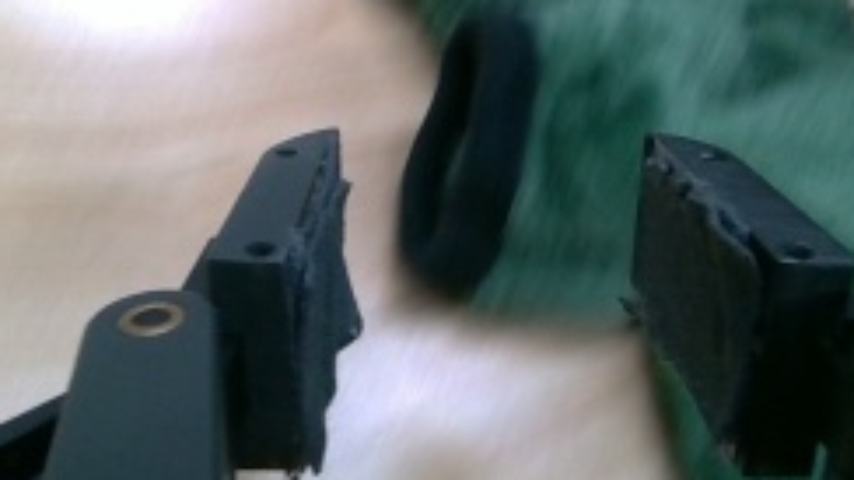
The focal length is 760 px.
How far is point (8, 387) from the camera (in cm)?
10.7
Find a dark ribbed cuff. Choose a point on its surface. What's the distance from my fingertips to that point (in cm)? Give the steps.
Where the fingertips would meet: at (481, 233), depth ~ 11.4 cm
Dark ribbed cuff: at (467, 173), depth ~ 12.9 cm
Forward = object depth - fingertip depth = 12.9 - 11.4 = 1.5 cm
Right of the fingertips ~ -0.1 cm
Down from the fingertips ~ -0.9 cm
Distance = sqrt(forward**2 + right**2 + down**2) = sqrt(1.5**2 + (-0.1)**2 + (-0.9)**2) = 1.8 cm
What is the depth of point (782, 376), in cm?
7.5
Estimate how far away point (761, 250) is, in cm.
7.4
